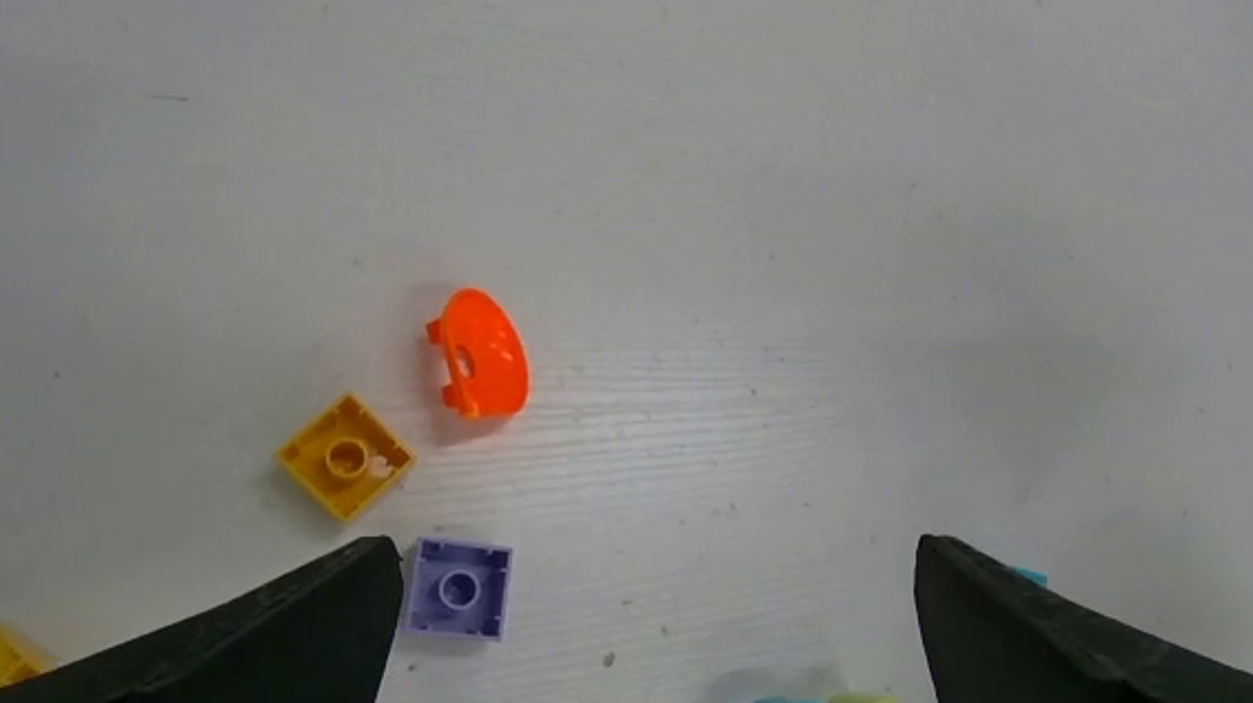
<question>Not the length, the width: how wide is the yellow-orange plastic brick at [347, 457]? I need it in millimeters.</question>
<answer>31 millimetres.</answer>
